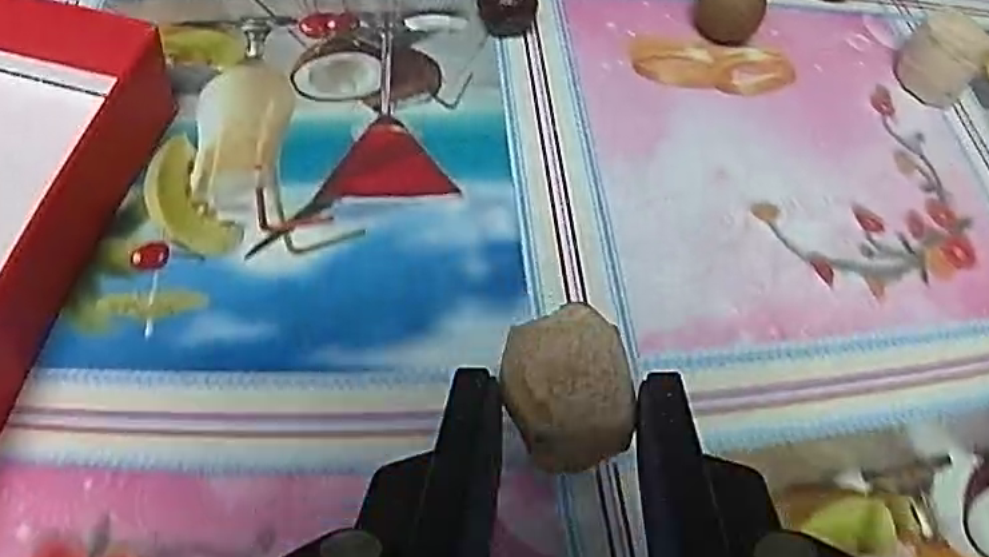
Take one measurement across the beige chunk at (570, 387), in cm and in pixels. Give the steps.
Real span ≈ 2.4 cm
Edge pixels: (541, 318), (601, 462)
Span in the image = √((601 − 541)² + (462 − 318)²) = 156 px
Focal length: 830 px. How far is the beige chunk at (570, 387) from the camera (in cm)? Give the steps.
Distance from the camera = focal length × real span ÷ span in the image = 830 × 2.4 ÷ 156 = 12.8 cm
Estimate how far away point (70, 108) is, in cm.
18.9
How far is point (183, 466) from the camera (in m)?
0.142
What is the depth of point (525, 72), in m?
0.228
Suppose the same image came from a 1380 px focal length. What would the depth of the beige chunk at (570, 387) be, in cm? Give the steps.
Distance from the camera = focal length × real span ÷ span in the image = 1380 × 2.4 ÷ 156 = 21.2 cm
